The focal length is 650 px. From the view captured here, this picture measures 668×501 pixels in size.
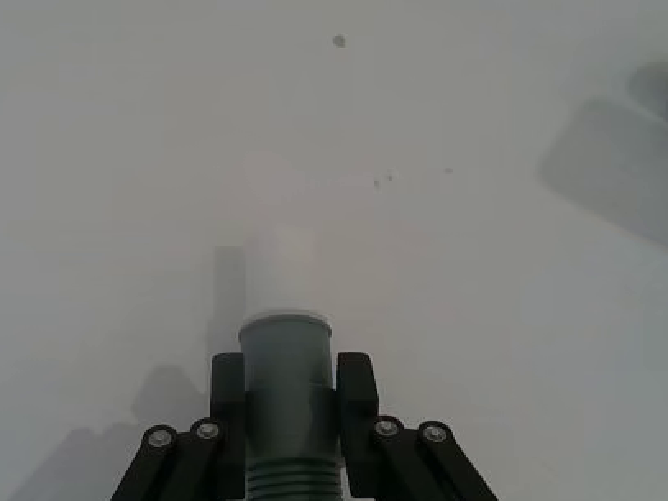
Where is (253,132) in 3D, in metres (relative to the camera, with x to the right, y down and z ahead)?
(-0.030, -0.043, 0.242)

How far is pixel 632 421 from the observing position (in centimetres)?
19.8

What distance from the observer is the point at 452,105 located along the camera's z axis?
0.842 ft

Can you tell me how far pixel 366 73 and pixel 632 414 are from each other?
0.507ft

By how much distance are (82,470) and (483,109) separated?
0.19 m

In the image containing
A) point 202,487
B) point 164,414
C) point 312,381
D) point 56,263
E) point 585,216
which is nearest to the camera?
point 202,487

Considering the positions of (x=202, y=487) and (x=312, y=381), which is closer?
(x=202, y=487)

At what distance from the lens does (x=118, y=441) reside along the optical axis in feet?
0.59

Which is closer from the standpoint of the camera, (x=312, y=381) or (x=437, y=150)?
(x=312, y=381)

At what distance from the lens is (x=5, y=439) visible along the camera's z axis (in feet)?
0.57

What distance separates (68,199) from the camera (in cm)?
21.9

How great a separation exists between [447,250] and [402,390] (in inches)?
2.06

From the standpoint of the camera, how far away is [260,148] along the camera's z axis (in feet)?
0.78

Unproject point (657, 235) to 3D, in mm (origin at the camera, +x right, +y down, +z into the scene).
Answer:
(110, -5, 233)

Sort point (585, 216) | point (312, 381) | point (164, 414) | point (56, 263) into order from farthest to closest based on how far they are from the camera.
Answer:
point (585, 216) > point (56, 263) > point (164, 414) > point (312, 381)

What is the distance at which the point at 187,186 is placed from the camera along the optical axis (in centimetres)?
22.6

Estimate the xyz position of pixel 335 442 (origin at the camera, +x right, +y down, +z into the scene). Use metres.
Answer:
(0.000, 0.047, 0.157)

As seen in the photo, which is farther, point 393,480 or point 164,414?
point 164,414

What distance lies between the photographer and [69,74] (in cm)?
24.7

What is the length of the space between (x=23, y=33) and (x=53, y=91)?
3.5 cm

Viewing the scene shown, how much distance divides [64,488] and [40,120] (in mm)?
136

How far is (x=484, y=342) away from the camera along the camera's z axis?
0.21 m

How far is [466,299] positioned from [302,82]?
0.11 metres
